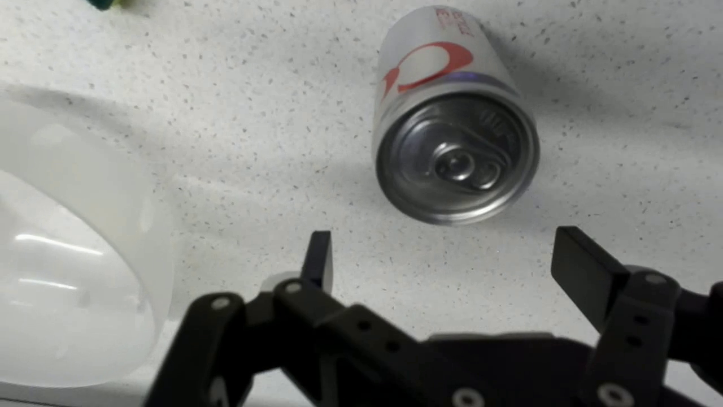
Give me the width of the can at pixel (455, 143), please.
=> 51 millimetres
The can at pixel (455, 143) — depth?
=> 133 millimetres
